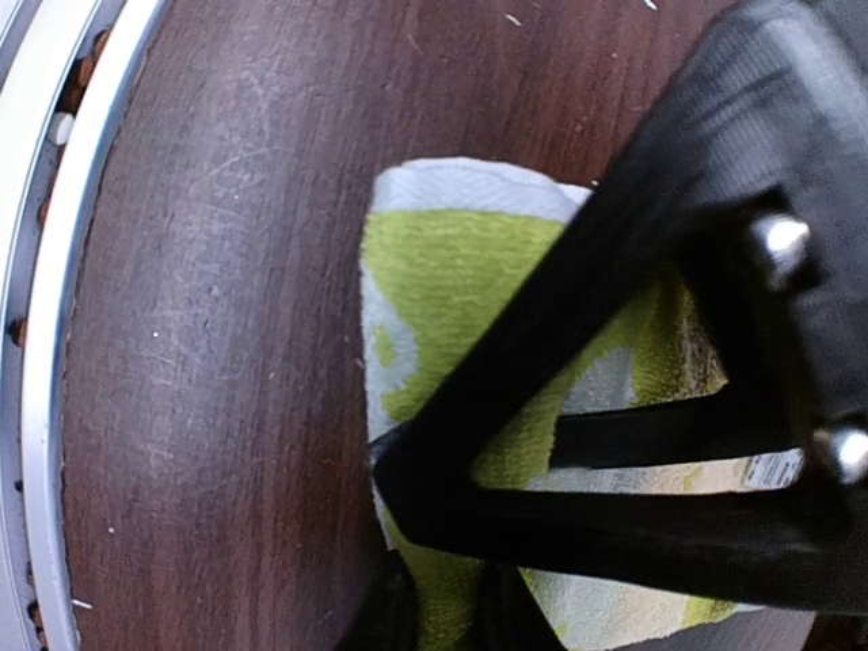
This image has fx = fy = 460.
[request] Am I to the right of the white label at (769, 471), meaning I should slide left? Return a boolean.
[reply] False
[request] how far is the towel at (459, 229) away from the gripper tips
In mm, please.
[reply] Roughly 72 mm.
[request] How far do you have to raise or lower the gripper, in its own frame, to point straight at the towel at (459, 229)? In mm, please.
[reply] 71 mm up.
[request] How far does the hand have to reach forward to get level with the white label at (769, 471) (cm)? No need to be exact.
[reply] Roughly 2 cm.
